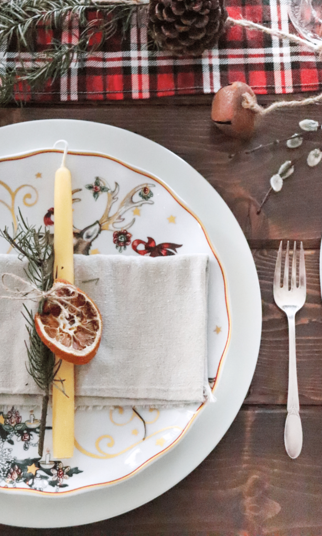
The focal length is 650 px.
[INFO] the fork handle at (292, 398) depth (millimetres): 514
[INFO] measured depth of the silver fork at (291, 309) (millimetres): 523
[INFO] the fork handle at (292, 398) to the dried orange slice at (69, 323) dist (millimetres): 185
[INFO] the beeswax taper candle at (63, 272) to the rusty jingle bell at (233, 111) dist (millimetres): 185
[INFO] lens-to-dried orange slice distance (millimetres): 478
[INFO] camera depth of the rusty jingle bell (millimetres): 516
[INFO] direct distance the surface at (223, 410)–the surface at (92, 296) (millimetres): 134
